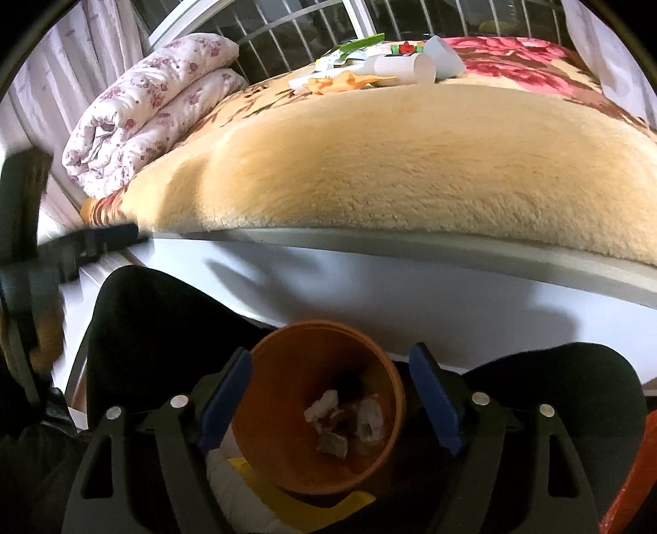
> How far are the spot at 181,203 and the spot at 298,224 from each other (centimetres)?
13.1 cm
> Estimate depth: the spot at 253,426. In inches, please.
12.9 in
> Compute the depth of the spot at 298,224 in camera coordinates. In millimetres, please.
162 mm
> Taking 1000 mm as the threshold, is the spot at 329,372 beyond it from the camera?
No
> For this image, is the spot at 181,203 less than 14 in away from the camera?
Yes
